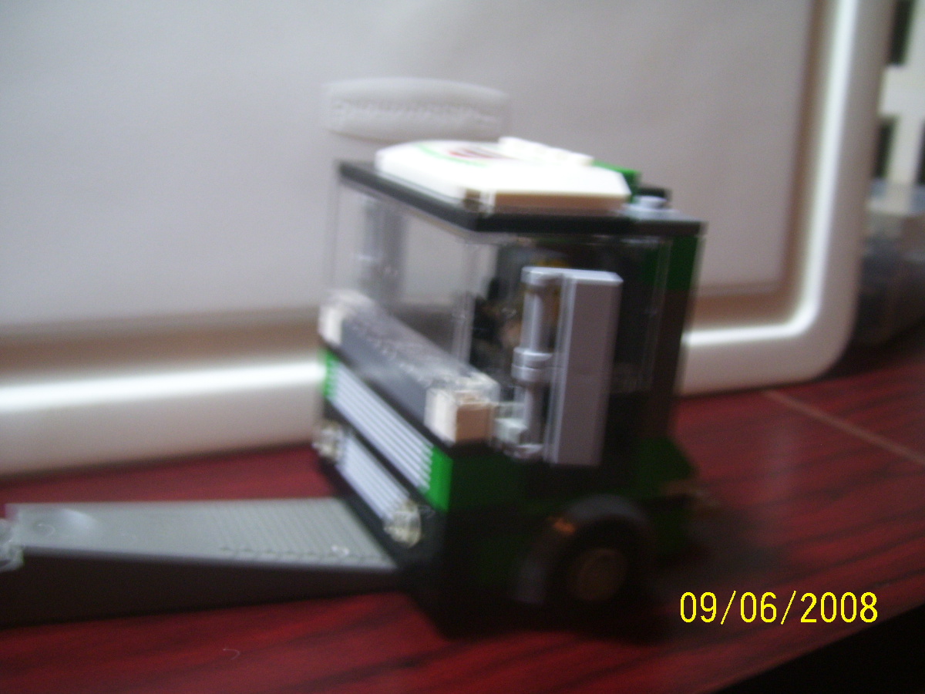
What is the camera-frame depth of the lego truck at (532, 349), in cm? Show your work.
Edge pixels: (508, 141), (508, 601)
Real span parallel to the image plane ≈ 9.1 cm
Apparent span = 601 - 141 = 460 px
Focal length ≈ 990 px
Depth = focal length × real span / apparent span = 990 × 9.1 / 460 = 19.6 cm
